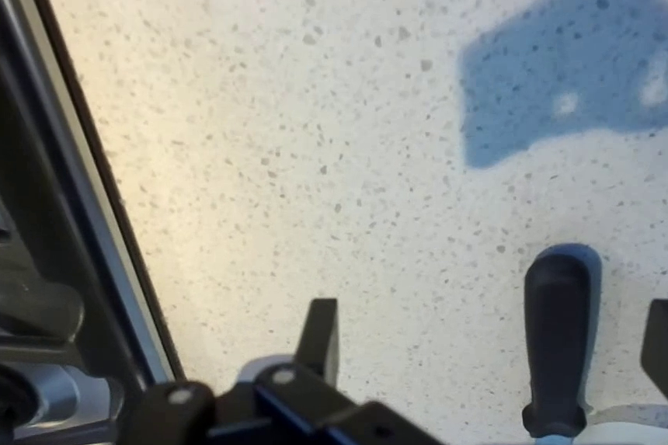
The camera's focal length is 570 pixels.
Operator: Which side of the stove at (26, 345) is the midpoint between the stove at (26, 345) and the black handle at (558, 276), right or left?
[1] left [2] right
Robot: 2
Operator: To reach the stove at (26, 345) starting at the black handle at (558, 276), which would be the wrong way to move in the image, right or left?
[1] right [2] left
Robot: 1
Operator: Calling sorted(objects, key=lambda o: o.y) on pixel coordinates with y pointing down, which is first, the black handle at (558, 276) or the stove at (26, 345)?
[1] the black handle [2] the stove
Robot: 1
